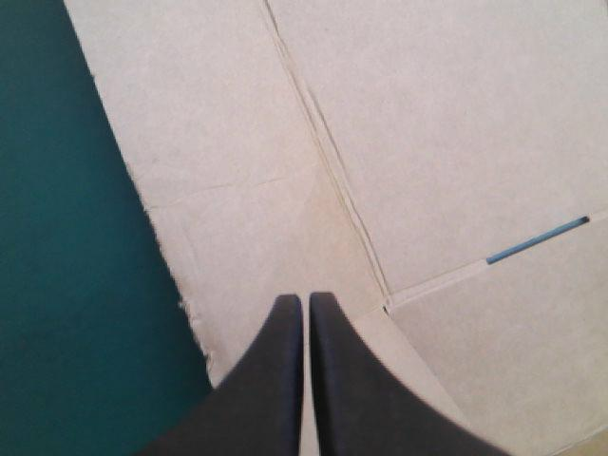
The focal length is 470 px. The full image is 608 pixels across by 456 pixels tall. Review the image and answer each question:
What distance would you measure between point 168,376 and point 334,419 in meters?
0.21

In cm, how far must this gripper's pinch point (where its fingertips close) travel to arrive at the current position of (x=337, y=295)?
13.7

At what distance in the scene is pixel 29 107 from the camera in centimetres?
26.2

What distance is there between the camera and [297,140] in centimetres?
25.9

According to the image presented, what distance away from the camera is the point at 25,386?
25.2 cm

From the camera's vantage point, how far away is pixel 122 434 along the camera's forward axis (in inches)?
9.85

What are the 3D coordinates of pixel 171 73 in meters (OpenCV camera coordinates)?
(-0.071, -0.073, 0.261)

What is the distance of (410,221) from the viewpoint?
25.6 cm

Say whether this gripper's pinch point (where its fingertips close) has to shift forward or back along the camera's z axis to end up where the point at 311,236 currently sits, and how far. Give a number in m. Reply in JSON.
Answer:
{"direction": "forward", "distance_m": 0.136}

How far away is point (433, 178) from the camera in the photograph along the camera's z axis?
0.846 feet

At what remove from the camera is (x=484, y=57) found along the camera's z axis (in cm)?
26.1

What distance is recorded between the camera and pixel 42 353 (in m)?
0.25

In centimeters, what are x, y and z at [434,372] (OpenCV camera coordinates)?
(7.2, 9.0, 25.2)

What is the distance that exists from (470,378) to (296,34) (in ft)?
0.68

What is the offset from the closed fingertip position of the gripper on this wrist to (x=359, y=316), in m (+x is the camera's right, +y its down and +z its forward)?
(0.031, 0.029, 0.133)

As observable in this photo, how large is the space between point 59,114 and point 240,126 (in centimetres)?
10.0

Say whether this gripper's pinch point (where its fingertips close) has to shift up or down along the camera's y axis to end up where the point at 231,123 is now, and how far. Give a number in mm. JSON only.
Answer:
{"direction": "up", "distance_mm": 77}

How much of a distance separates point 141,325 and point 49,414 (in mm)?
66

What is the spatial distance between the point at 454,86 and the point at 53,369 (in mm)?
265

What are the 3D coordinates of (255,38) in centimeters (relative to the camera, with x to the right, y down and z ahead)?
(-2.5, -9.2, 26.1)

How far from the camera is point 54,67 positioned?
26.3cm

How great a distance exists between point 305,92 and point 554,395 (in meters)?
0.21
